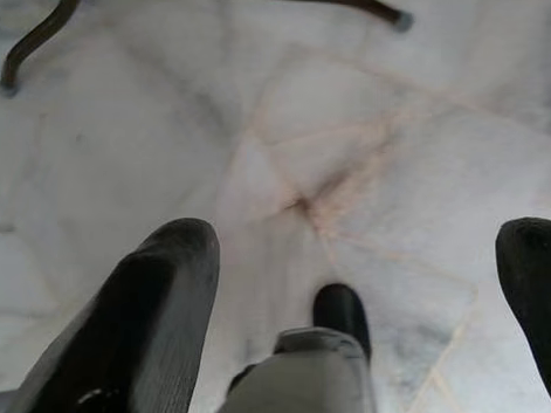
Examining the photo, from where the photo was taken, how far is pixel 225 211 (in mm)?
683

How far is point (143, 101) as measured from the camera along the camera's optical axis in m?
0.77

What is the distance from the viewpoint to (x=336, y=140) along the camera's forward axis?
0.67m

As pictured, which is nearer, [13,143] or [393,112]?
[393,112]

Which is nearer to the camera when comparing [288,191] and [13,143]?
[288,191]

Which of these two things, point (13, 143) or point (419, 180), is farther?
point (13, 143)

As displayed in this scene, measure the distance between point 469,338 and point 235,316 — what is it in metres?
0.32

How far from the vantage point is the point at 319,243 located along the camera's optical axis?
25.62 inches

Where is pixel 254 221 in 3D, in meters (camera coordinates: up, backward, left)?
(-0.021, -0.672, 0.030)

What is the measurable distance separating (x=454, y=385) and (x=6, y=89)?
0.86 metres

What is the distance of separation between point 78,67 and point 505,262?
870 millimetres

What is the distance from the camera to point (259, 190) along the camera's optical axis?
0.68 meters

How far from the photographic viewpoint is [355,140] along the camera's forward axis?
2.173ft

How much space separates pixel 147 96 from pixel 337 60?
12.29 inches

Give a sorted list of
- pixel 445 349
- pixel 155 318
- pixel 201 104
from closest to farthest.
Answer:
pixel 155 318 < pixel 445 349 < pixel 201 104

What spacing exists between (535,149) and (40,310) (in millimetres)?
754

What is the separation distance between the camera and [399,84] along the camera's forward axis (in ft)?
2.17

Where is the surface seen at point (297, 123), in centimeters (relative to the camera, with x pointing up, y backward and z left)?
(12.2, -68.0, -3.2)

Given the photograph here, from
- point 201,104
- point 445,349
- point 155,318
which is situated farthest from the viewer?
point 201,104

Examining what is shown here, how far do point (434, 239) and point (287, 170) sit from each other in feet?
0.74

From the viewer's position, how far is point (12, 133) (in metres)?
0.83

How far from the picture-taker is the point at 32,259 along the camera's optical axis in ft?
2.44

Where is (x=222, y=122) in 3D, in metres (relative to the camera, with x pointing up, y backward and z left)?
(0.128, -0.706, 0.080)
